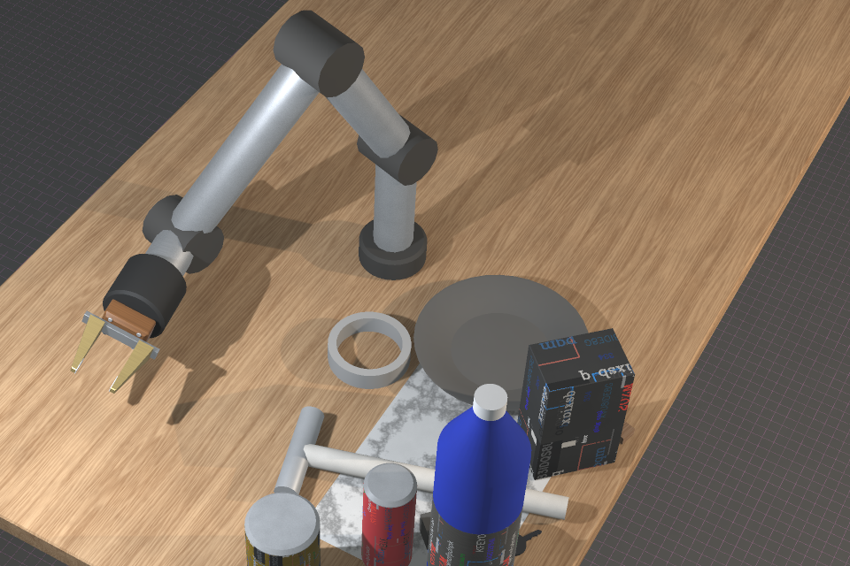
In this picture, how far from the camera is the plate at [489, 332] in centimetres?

189

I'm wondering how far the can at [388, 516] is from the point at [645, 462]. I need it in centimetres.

126

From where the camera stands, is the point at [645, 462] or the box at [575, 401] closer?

box at [575, 401]

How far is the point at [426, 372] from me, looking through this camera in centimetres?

182

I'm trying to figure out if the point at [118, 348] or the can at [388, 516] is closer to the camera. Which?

can at [388, 516]

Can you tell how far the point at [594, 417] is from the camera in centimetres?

170

